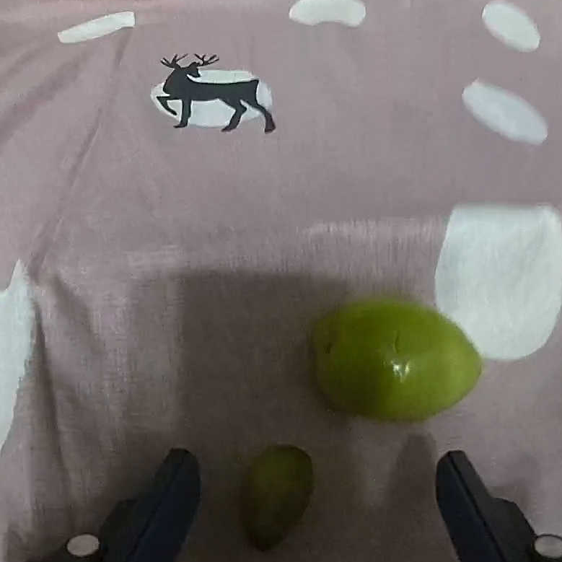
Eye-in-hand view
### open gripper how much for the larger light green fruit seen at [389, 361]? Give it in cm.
approximately 3.4 cm

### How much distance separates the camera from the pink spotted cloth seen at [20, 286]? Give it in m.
approximately 0.106 m

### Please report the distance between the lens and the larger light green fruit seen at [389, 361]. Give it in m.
approximately 0.116 m

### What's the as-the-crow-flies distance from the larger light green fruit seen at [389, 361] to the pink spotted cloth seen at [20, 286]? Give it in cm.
approximately 10.8 cm

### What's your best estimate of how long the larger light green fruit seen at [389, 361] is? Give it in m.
approximately 0.050 m

